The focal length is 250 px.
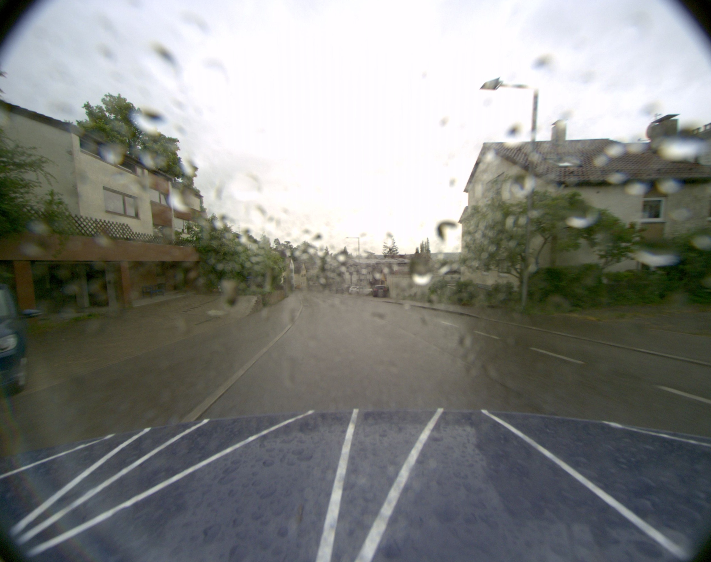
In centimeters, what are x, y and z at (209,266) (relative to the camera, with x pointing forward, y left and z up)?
(1983, 1168, 138)

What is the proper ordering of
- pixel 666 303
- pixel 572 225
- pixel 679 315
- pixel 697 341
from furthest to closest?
pixel 572 225, pixel 666 303, pixel 679 315, pixel 697 341

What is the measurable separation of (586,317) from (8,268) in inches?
719

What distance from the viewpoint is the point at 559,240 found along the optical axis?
38.2 feet

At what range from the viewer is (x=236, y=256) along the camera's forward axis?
20.8 meters

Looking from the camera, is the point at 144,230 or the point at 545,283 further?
the point at 144,230

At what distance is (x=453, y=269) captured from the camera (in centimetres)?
4488

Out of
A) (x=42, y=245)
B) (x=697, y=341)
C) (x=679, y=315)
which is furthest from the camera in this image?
(x=42, y=245)

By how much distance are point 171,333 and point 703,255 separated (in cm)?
1875

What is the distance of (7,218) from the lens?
708 centimetres

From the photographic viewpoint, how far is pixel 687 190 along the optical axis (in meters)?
11.3

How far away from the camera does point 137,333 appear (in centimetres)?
879

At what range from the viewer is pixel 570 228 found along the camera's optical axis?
10147 mm

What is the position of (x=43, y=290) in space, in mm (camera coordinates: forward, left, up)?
(11169, 14013, -286)

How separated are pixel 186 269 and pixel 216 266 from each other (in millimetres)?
1939

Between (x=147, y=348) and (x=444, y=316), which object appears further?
(x=444, y=316)

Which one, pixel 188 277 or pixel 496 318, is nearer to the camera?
pixel 496 318

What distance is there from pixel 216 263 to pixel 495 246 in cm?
1860

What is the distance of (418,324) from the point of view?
9.56m

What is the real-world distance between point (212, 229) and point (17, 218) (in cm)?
1123

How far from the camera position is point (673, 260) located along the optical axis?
9.04m

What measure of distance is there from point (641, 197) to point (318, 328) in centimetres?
1570

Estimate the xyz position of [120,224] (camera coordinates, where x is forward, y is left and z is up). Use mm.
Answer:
(13432, 12733, 3188)
